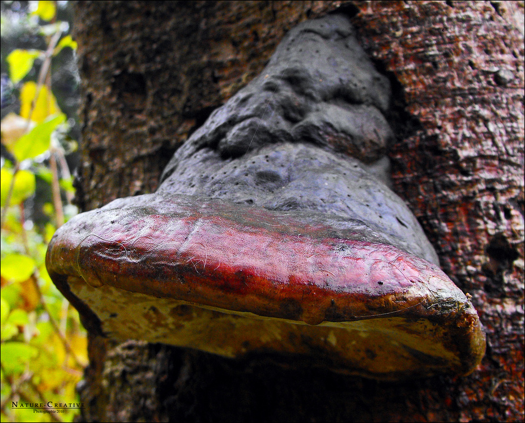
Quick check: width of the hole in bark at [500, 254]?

0.019 meters

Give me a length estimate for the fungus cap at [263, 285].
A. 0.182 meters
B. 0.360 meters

A

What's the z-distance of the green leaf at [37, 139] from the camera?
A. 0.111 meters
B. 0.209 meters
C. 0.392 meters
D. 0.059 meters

C

